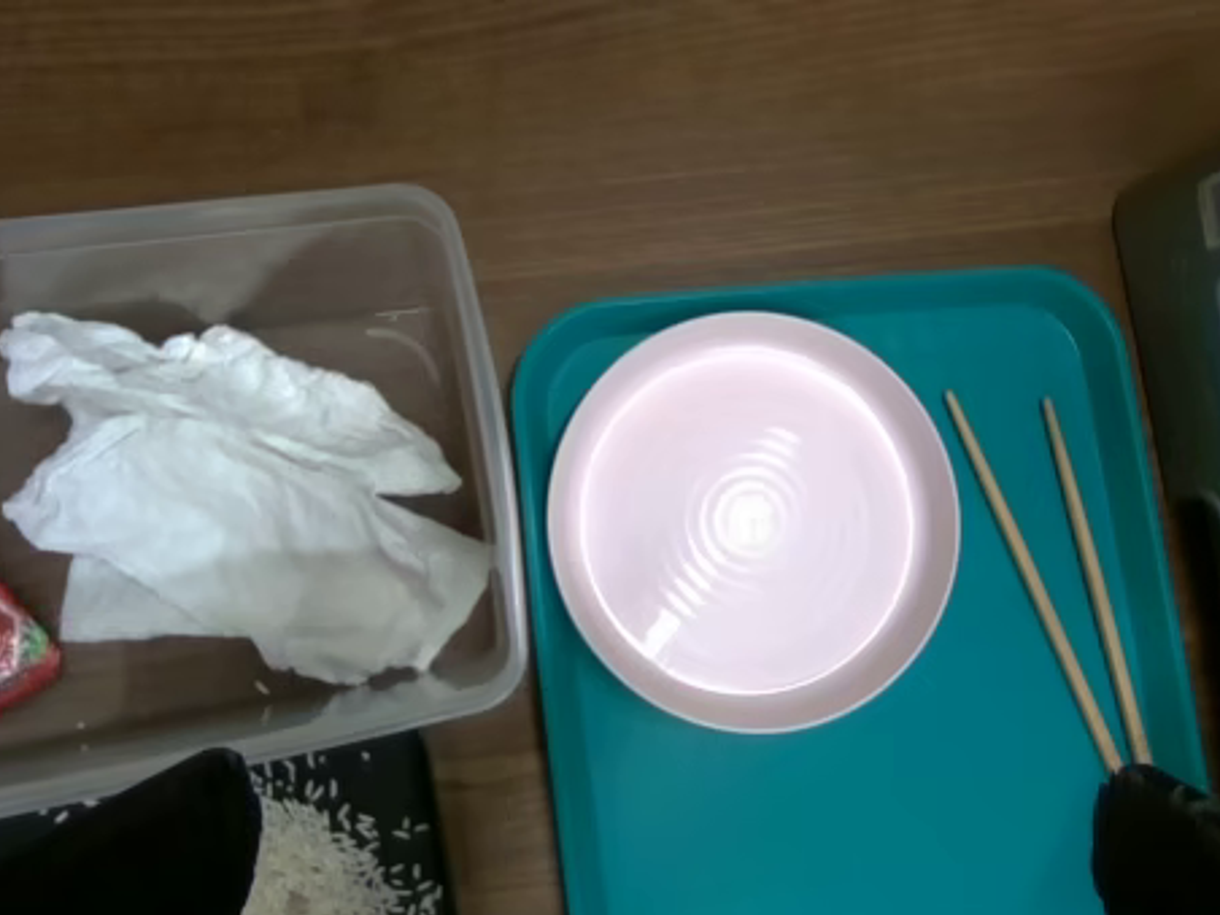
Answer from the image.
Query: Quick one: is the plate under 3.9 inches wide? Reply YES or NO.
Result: NO
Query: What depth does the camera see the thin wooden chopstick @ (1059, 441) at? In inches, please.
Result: The camera is 17.3 inches from the thin wooden chopstick @ (1059, 441).
